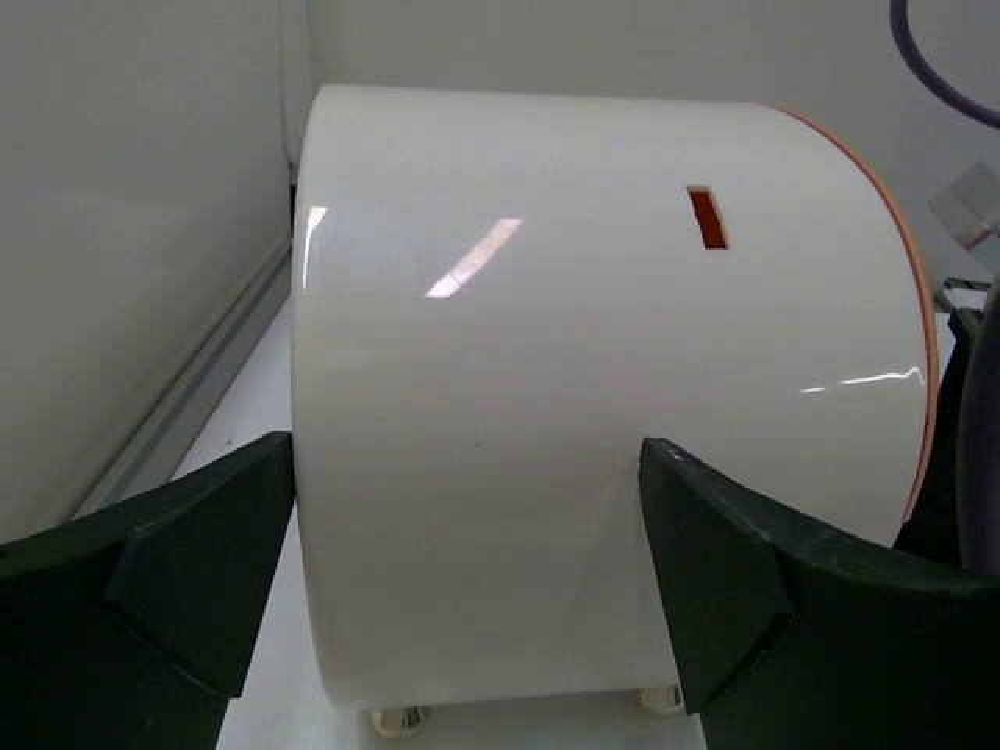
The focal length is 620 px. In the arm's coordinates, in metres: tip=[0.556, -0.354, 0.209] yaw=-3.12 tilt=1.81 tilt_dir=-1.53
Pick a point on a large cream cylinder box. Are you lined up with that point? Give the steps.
Large cream cylinder box: pixel (542, 282)
Where the gripper would land, going straight down: (466, 449)
Gap right in the picture ≈ 0.015 m
Gap up in the picture ≈ 0.022 m
Picture right, in the arm's axes = (cos(yaw), sin(yaw)) = (cos(-3.12), sin(-3.12)) = (-1.000, -0.022)
Picture up, in the arm's axes = (-sin(yaw), cos(yaw)) = (0.022, -1.000)
Move = gap right × picture right + gap up × picture up = 0.015 × (-1.000, -0.022) + 0.022 × (0.022, -1.000) = (-0.015, -0.022) m
New position = tip + move = (0.556, -0.354) + (-0.015, -0.022) = (0.541, -0.376) m
Length of the move = √((-0.015)² + (-0.022)²) = 0.027 m
Lined up (within 0.02 m)? 0.027 ≥ 0.02, so no
